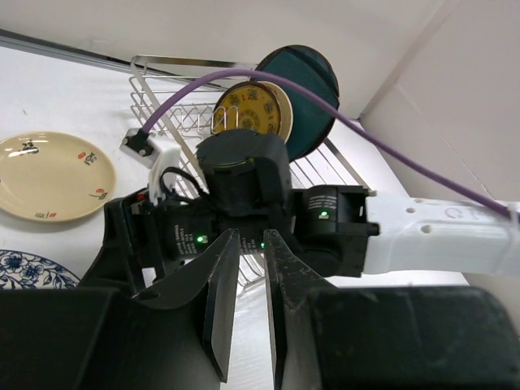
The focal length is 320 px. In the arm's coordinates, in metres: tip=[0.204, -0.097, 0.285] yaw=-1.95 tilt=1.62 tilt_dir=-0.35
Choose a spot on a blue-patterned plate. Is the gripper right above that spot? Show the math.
Blue-patterned plate: pixel (24, 270)
Where the gripper would land: (138, 374)
Gap right in the picture ≈ -0.143 m
Gap up in the picture ≈ 0.084 m
Picture right, in the arm's axes = (cos(yaw), sin(yaw)) = (cos(-1.95), sin(-1.95)) = (-0.370, -0.929)
Picture up, in the arm's axes = (-sin(yaw), cos(yaw)) = (0.929, -0.370)
Move = gap right · picture right + gap up · picture up = -0.143 · (-0.370, -0.929) + 0.084 · (0.929, -0.370) = (0.131, 0.102) m
New position = tip + move = (0.204, -0.097) + (0.131, 0.102) = (0.335, 0.005) m
Length of the move = √(0.131² + 0.102²) = 0.166 m
Lined up (within 0.02 m)? 0.166 ≥ 0.02, so no
